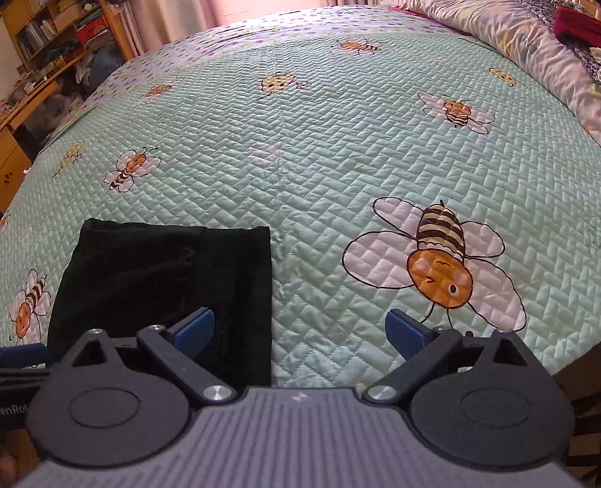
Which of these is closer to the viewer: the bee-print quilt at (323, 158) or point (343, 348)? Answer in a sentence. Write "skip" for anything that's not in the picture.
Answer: It looks like point (343, 348) is nearer.
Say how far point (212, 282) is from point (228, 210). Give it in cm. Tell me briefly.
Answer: Just about 12.1cm.
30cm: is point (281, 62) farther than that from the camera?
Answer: Yes.
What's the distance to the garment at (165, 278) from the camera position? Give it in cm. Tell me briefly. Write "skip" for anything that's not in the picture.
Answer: Roughly 23.1cm from the viewpoint.
